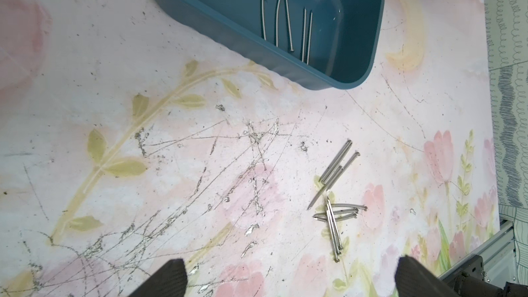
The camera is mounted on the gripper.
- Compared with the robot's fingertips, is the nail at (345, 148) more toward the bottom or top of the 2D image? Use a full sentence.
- The nail at (345, 148) is closer to the top edge than the robot's fingertips.
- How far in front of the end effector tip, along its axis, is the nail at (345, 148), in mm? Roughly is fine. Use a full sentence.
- Along the gripper's pointing direction, the nail at (345, 148) lies ahead of the fingertips by 220 mm.
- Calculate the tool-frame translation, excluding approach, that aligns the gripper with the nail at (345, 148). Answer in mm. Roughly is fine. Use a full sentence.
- The alignment correction needed for the nail at (345, 148) in the gripper's frame is 78 mm to the right and 61 mm down.
